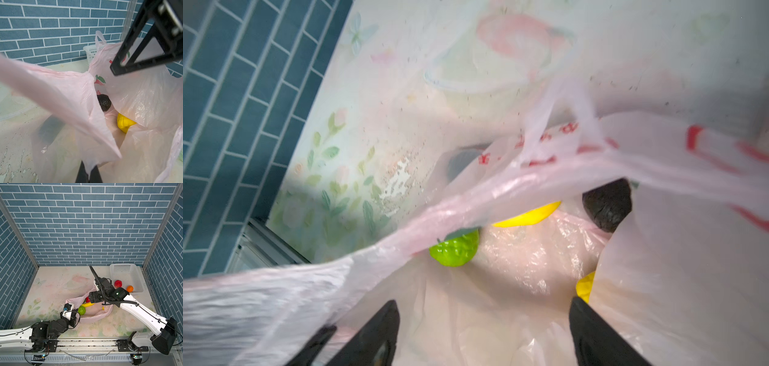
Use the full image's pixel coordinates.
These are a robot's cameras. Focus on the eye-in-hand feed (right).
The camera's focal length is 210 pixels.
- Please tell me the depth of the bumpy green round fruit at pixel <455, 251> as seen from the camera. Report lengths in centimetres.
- approximately 28.5 centimetres
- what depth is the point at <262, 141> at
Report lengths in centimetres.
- approximately 50.1 centimetres
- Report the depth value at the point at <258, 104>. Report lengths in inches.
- approximately 18.7 inches
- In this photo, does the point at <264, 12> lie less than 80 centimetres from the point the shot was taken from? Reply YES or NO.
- YES
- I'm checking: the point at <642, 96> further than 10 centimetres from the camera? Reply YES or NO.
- YES
